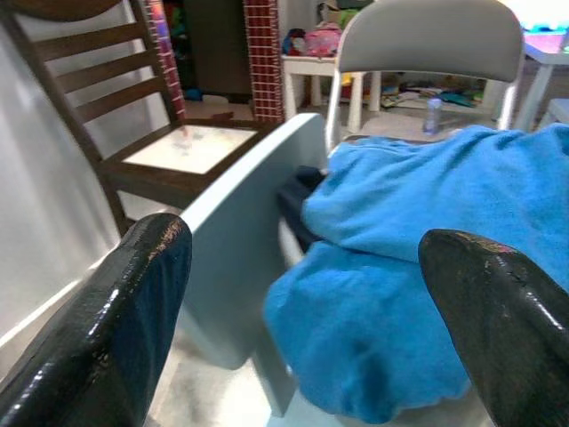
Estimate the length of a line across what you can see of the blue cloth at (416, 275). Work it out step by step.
True span: about 22.2 cm
Edge pixels: (416, 146), (416, 406)
Span in pixels = 406 - 146 = 260 px
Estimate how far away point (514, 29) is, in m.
0.814
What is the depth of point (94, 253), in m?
1.096
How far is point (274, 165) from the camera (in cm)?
44.6
